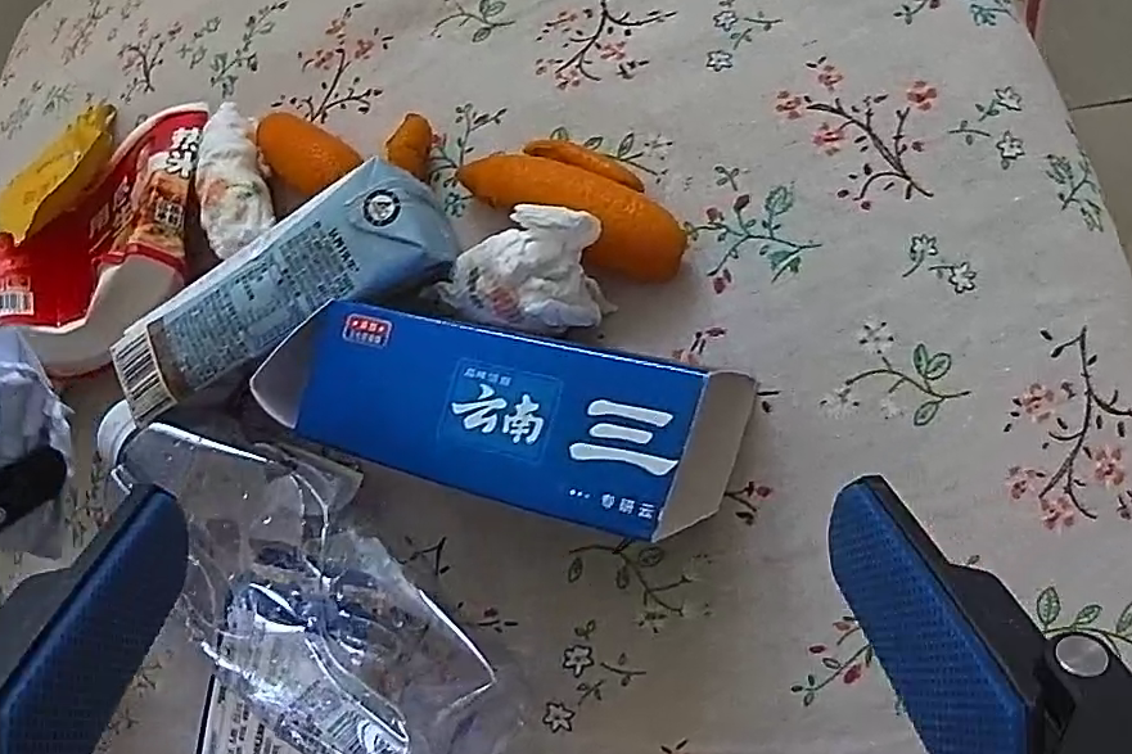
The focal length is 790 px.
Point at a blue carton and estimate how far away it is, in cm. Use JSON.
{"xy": [604, 439], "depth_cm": 17.1}
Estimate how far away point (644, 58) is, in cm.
27.1
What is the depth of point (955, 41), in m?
0.226
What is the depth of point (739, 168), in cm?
24.1
